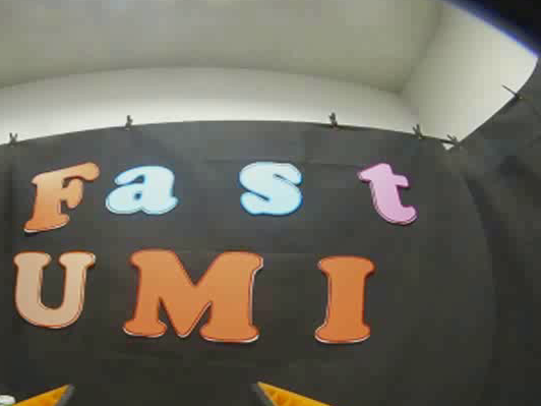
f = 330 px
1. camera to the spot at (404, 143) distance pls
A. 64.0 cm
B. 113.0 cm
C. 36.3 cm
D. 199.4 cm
B
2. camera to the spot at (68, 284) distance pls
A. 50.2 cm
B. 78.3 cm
B
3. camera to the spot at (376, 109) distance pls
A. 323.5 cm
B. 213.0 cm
B
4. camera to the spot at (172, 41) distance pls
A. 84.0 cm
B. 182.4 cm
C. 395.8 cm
B
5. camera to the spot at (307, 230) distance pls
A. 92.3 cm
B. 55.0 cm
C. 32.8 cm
A
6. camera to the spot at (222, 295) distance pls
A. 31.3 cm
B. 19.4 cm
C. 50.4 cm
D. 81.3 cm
D
